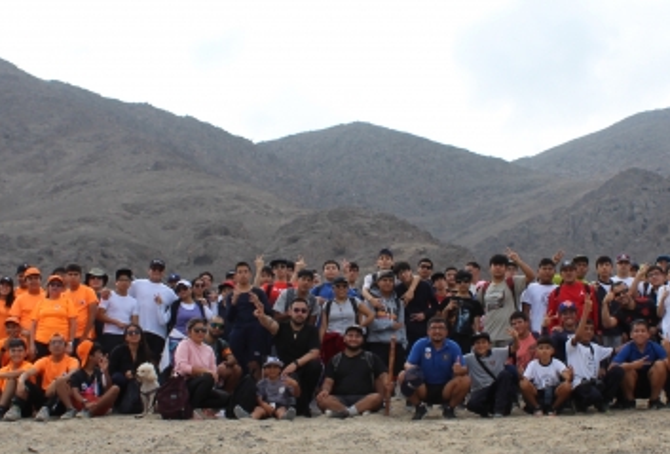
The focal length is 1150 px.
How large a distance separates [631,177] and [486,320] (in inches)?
1760

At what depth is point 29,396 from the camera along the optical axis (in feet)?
39.1

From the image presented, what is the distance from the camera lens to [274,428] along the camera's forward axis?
10500 millimetres

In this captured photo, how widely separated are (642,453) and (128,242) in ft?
111

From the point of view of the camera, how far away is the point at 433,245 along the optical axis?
39478mm

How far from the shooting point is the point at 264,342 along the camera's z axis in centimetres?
1204

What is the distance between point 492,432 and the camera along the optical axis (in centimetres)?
1004

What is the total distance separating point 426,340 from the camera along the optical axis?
11440 mm

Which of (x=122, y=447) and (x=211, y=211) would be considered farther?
(x=211, y=211)

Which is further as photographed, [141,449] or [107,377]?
[107,377]

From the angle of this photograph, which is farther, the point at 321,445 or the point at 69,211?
the point at 69,211

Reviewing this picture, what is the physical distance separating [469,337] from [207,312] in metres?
2.86

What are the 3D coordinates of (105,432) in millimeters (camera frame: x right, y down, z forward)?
(-2068, 1854, 10451)

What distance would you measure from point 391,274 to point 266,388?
75.9 inches

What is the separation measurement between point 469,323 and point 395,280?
37.4 inches

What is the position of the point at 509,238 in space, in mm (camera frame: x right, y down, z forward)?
(8324, 553, 54577)

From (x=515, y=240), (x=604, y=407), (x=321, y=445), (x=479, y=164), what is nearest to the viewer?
(x=321, y=445)

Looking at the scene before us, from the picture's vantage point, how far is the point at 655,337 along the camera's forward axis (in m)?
11.8

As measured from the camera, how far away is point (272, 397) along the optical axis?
11.5 meters

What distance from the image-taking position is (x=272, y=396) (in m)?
11.5

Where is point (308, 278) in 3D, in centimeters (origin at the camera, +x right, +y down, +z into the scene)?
(-28, 54, 1210)

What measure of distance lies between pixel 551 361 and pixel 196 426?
3483 millimetres

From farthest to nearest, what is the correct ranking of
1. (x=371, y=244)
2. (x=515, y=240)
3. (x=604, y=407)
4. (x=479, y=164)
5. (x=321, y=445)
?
1. (x=479, y=164)
2. (x=515, y=240)
3. (x=371, y=244)
4. (x=604, y=407)
5. (x=321, y=445)
